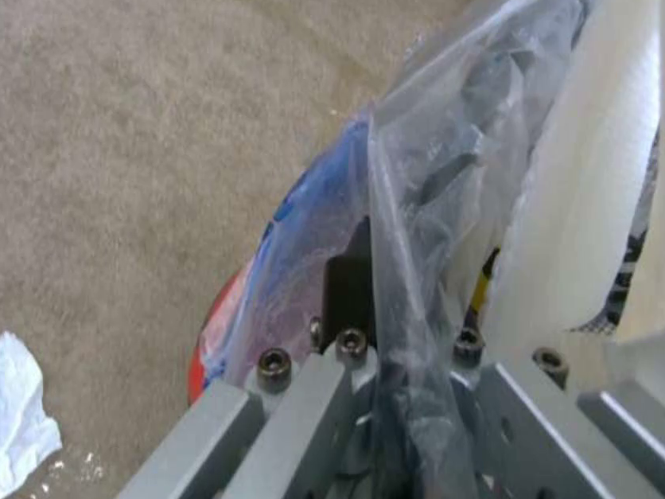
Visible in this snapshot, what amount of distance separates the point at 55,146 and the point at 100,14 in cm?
19.4

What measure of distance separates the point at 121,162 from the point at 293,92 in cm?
28.7

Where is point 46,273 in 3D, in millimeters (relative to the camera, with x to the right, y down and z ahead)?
(-323, 20, 449)

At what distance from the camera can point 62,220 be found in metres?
0.474

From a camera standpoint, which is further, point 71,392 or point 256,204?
point 256,204

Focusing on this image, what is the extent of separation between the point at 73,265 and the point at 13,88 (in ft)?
0.676

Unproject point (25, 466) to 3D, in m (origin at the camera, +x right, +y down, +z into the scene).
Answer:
(-0.293, 0.156, 0.379)

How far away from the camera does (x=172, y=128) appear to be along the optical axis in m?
0.569

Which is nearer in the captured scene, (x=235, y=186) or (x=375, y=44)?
(x=235, y=186)

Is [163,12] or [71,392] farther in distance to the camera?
[163,12]

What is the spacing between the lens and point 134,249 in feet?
1.605

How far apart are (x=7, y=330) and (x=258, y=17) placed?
0.526 m

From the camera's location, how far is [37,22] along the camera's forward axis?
0.555m

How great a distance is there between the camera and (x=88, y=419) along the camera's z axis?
16.28 inches

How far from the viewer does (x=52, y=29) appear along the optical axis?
560 mm

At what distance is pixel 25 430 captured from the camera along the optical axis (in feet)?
1.276

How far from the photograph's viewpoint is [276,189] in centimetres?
58.9

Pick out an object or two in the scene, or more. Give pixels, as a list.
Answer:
- clear liner bag [411, 227]
